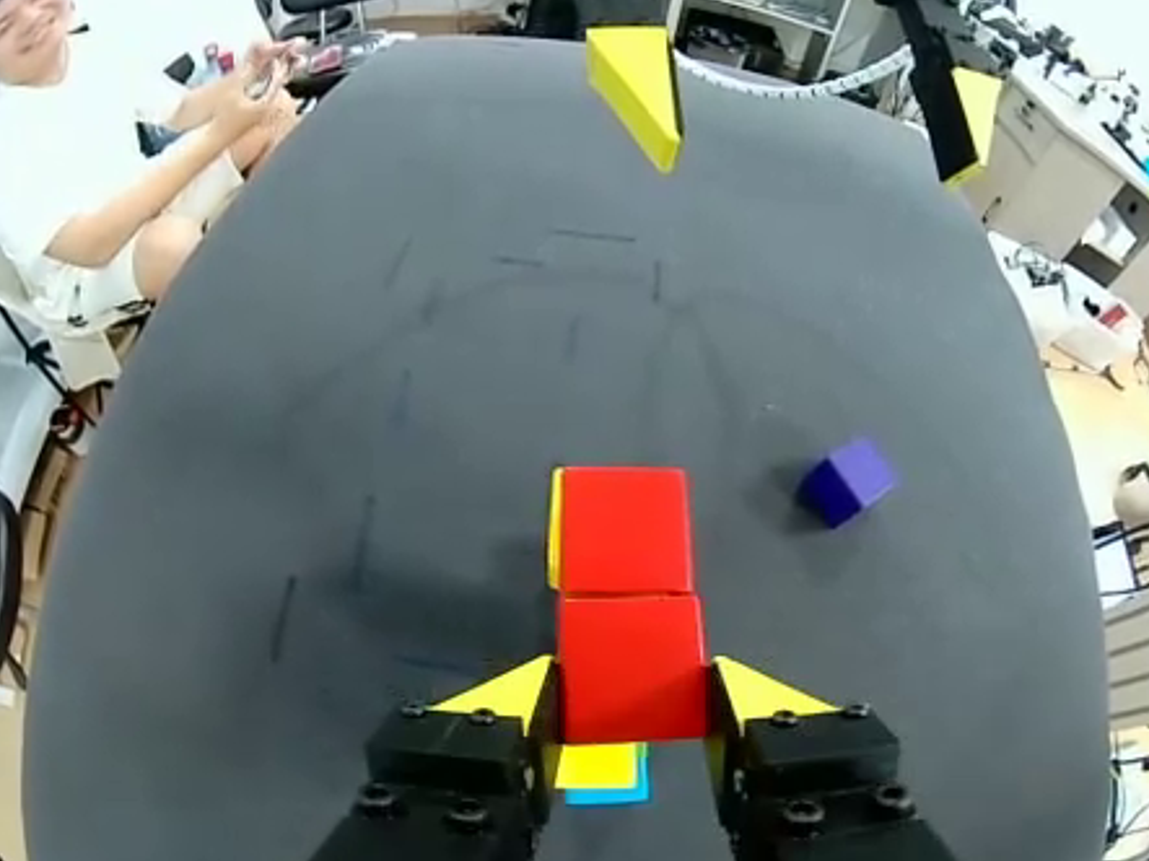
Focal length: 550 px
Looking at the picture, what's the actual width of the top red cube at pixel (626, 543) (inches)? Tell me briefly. Roughly 1.1 in.
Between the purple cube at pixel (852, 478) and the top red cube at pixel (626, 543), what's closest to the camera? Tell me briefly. It's the top red cube.
